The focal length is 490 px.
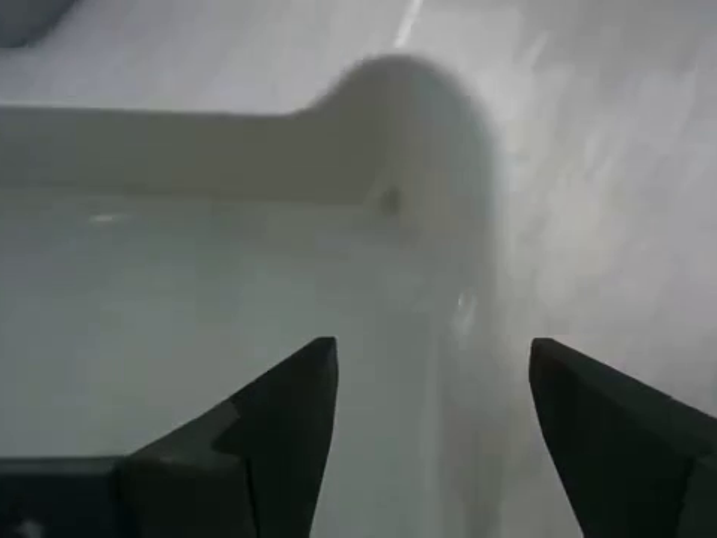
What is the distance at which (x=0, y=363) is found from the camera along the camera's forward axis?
7.15 inches

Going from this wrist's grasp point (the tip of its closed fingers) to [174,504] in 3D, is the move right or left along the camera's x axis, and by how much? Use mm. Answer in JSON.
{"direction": "left", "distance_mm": 33}

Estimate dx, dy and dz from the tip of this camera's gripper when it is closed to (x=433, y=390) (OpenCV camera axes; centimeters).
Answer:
(0.9, 2.3, 5.9)

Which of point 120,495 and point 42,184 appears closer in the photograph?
point 120,495

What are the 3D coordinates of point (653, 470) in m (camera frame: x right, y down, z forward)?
(0.040, 0.027, 0.062)

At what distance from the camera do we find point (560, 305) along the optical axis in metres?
0.17

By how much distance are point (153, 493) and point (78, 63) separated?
8.33 inches

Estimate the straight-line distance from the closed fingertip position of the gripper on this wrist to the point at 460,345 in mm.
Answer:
64

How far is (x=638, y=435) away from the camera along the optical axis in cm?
6.5

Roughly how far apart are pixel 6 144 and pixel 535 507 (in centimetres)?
21.3

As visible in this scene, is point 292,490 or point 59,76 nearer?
point 292,490

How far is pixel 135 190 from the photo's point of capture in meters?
0.19

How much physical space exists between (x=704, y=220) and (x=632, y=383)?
12.7cm

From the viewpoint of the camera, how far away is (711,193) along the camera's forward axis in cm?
17.0

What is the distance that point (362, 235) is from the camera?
17.9 cm

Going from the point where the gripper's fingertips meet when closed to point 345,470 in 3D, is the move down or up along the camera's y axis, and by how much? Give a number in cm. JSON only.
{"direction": "down", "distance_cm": 4.9}

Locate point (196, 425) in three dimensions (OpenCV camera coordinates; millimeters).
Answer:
(-22, 22, 68)

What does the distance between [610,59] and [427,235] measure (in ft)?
0.33

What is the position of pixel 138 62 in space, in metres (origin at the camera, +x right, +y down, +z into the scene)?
(-0.087, -0.082, 0.198)

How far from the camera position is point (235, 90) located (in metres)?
0.19

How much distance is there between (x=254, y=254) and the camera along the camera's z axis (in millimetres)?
181

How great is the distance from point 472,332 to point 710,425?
10.7cm

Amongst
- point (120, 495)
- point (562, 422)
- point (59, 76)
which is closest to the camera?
point (120, 495)

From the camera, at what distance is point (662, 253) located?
16.8cm

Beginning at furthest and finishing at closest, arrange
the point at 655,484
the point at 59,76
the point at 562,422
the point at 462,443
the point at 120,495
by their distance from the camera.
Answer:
the point at 59,76 > the point at 462,443 > the point at 562,422 > the point at 655,484 > the point at 120,495

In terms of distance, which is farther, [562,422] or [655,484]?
[562,422]

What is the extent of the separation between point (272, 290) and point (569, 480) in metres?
0.12
